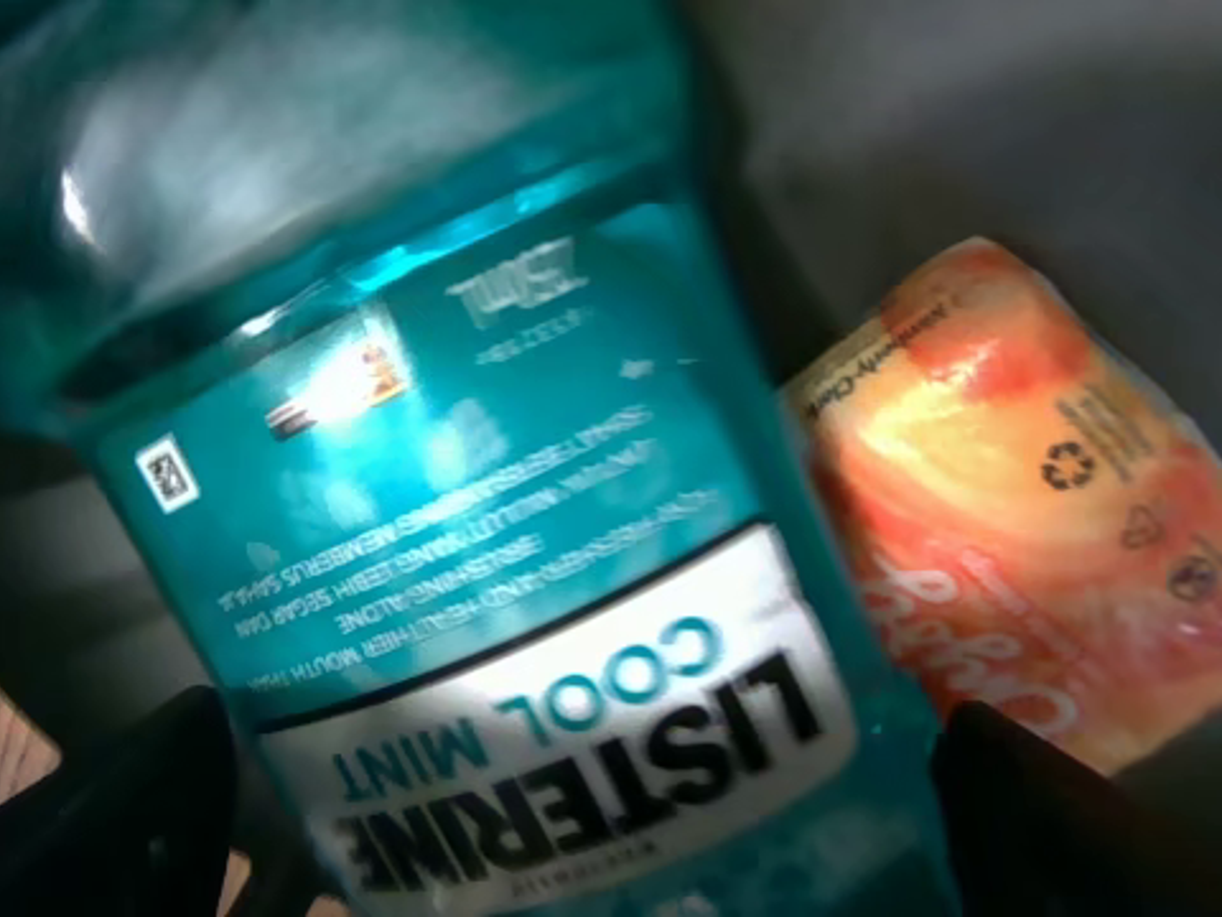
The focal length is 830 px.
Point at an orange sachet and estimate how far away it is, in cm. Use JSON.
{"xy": [1090, 584], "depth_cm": 8.4}
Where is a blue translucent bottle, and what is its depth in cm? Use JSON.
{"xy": [299, 238], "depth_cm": 7.2}
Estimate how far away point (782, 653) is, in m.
0.07
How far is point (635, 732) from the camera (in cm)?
7.6
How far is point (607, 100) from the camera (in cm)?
7.3
